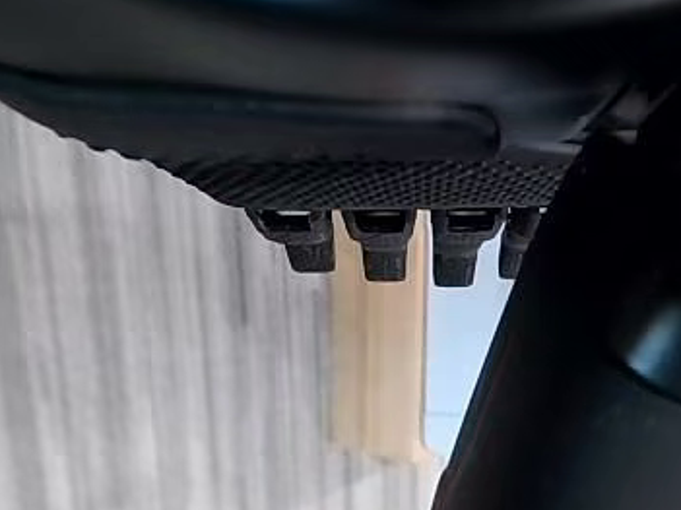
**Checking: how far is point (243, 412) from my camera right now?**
approximately 85.8 cm

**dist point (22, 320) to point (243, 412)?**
approximately 31.6 cm

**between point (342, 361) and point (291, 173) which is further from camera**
point (342, 361)

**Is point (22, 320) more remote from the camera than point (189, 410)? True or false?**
false

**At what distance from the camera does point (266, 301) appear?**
approximately 88.9 cm

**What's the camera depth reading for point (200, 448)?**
approximately 80.7 cm

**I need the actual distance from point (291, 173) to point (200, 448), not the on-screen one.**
approximately 78.2 cm

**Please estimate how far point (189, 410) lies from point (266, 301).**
approximately 18.9 cm

